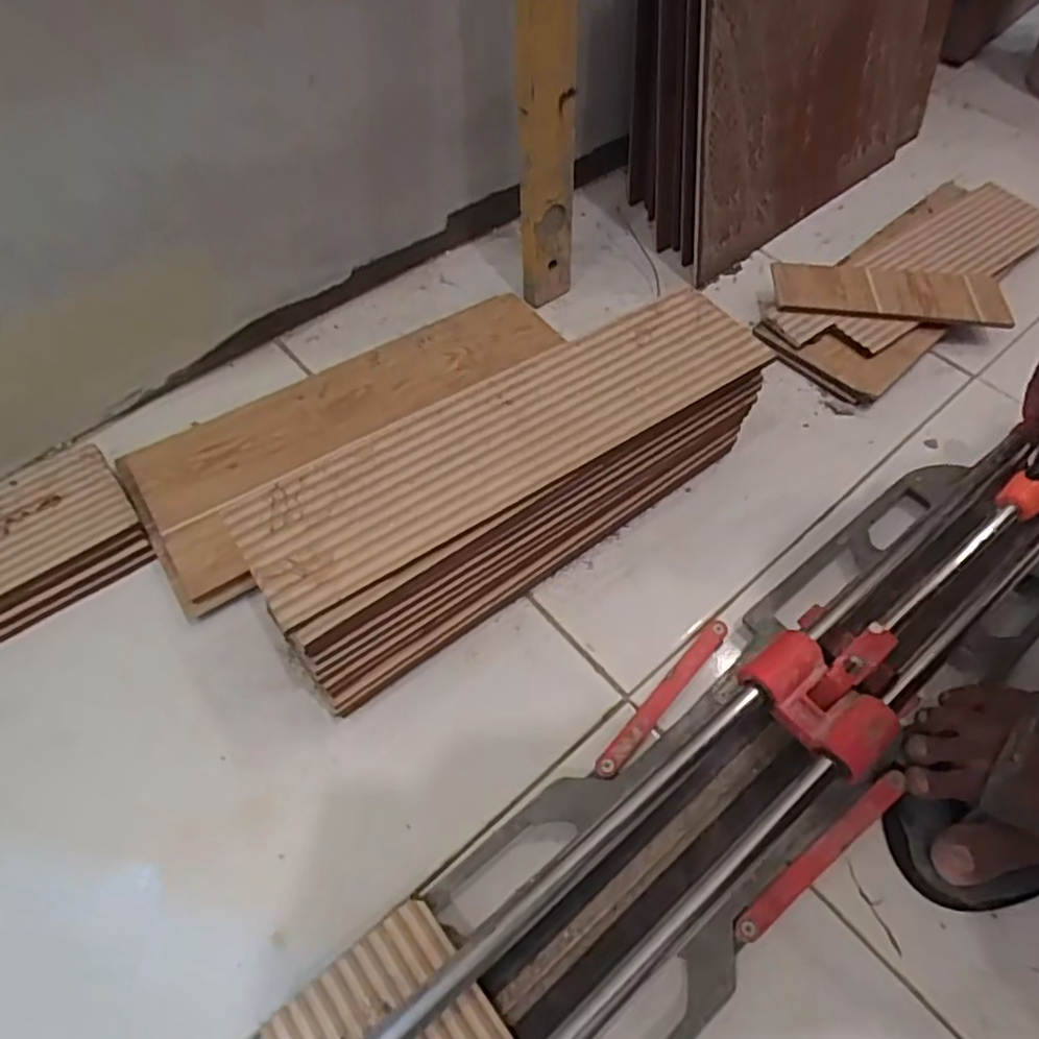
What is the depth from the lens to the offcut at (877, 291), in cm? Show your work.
Edge pixels: (773, 286), (1008, 304)
Physical span across the view ~ 23.7 cm
Span in pixels = sqrt((1008 - 773)**2 + (304 - 286)**2) = 236 px
Focal length ~ 690 px
Depth = focal length * physical span / span in pixels = 690 * 23.7 / 236 = 69.3 cm
